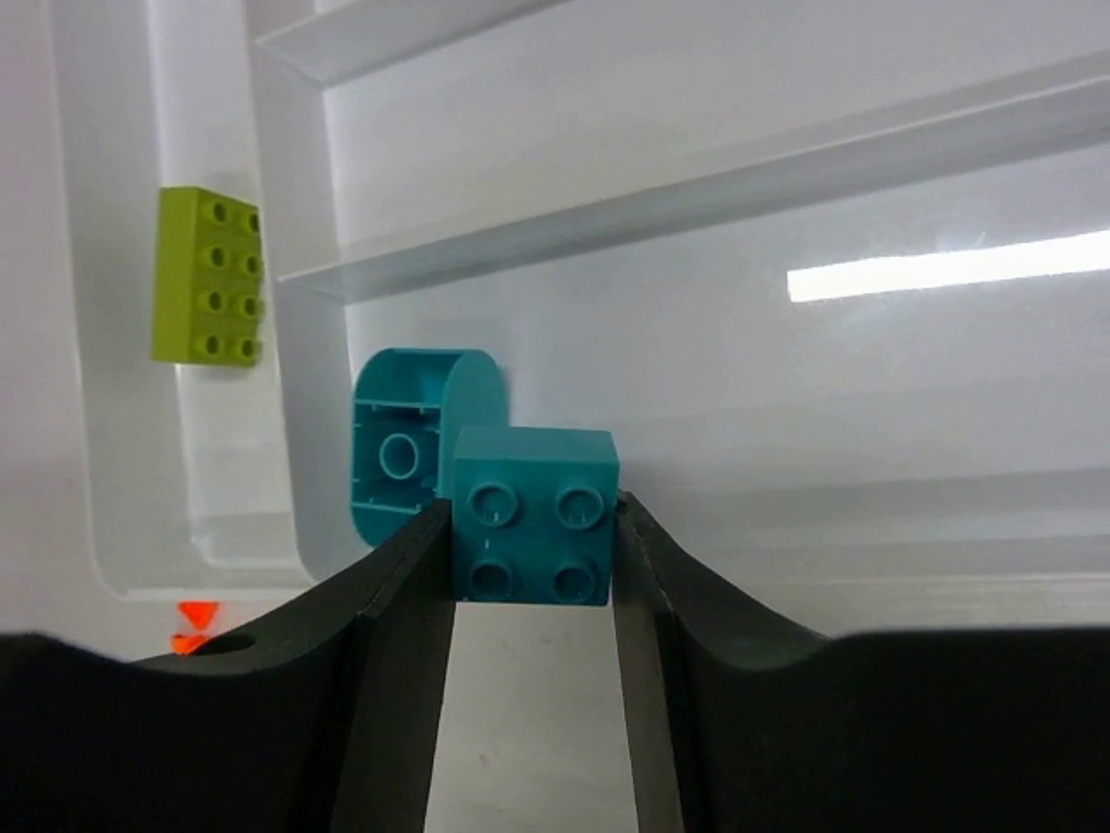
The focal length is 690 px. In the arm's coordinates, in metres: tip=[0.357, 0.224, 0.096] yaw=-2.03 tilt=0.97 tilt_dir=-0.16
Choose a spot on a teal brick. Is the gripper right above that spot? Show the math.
Teal brick: pixel (535, 516)
Where the gripper would land: (534, 509)
Error right in the image: about 0.009 m
Error up in the image: about 0.001 m
Image right, in the arm's axes = (cos(yaw), sin(yaw)) = (cos(-2.03), sin(-2.03)) = (-0.443, -0.896)
Image up, in the arm's axes = (-sin(yaw), cos(yaw)) = (0.896, -0.443)
Move = error right * image right + error up * image up = 0.009 * (-0.443, -0.896) + 0.001 * (0.896, -0.443) = (-0.003, -0.009) m
Goal = tip + move = (0.357, 0.224) + (-0.003, -0.009) = (0.354, 0.215) m
Distance to move = sqrt((-0.003)^2 + (-0.009)^2) = 0.009 m
Lined up (within 0.02 m)? 0.009 < 0.02, so yes
